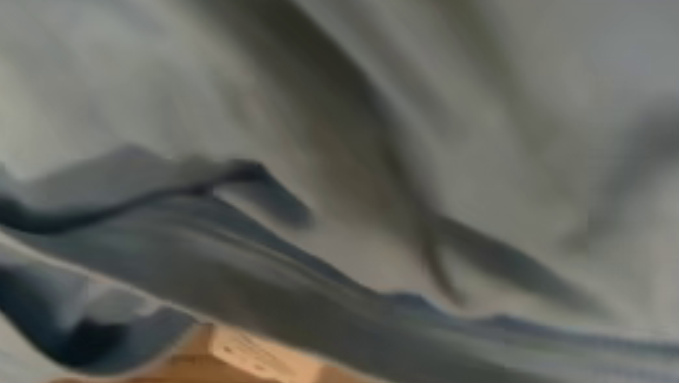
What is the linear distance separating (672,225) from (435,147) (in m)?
0.047

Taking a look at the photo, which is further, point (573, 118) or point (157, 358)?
point (157, 358)

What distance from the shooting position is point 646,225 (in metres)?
0.169

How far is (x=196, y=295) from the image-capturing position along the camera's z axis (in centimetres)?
17.7

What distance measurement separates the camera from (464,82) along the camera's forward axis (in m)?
0.158

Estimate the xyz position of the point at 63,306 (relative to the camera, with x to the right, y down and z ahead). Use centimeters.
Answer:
(-6.4, 2.7, 18.9)

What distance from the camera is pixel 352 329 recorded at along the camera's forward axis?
185 millimetres

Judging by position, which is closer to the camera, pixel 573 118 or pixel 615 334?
pixel 573 118

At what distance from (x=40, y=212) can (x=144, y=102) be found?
3.7 centimetres

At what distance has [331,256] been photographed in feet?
0.580

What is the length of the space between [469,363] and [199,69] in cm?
8.8

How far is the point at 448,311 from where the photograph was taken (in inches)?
7.22

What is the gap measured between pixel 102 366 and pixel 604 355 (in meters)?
0.112

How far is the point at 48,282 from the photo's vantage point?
0.187m

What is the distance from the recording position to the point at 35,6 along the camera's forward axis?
0.156 meters

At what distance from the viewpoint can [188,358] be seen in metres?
0.206

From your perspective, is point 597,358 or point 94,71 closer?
point 94,71

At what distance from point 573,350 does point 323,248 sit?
59 millimetres

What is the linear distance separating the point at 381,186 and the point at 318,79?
0.081ft

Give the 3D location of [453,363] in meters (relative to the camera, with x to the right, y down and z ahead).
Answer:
(0.025, 0.038, 0.190)

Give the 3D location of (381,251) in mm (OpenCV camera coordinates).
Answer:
(8, 12, 174)
